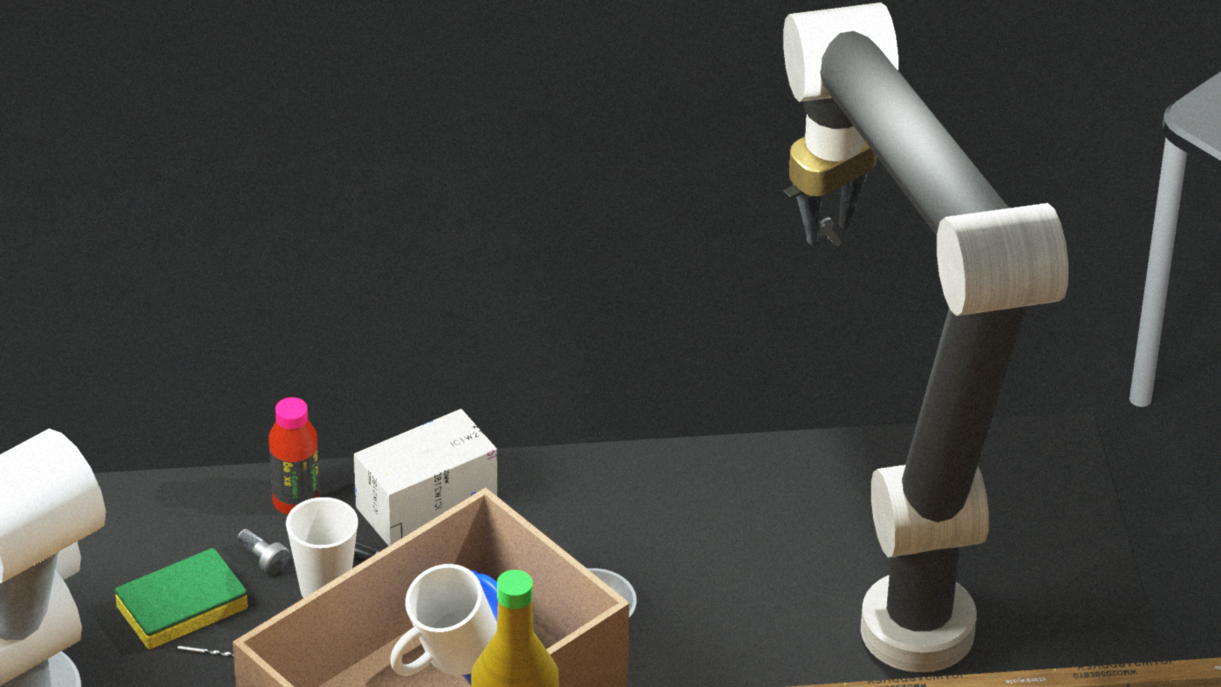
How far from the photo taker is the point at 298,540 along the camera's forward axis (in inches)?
147.54

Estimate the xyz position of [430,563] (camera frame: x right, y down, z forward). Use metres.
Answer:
(-0.168, 0.206, 3.750)

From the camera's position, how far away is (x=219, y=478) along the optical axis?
3935 millimetres

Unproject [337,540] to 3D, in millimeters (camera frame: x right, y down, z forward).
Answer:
(-259, 187, 3812)

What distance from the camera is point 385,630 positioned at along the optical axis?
3756mm

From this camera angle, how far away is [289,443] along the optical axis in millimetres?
3838

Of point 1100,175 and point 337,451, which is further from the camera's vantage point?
point 1100,175

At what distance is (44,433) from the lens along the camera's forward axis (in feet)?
11.382

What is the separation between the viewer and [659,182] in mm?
5417

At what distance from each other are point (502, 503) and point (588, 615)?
0.441 feet

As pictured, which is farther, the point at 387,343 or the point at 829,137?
the point at 387,343

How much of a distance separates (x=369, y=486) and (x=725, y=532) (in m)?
0.347

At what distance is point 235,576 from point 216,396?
130.8 cm

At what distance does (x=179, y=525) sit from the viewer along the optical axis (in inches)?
152.99

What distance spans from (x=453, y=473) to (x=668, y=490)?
0.223 meters

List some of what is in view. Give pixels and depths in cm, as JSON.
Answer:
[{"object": "bottle", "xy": [293, 456], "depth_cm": 384.5}, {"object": "sponge", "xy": [180, 598], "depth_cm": 377.9}]

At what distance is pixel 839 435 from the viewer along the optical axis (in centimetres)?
399.3

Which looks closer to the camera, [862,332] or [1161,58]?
[862,332]
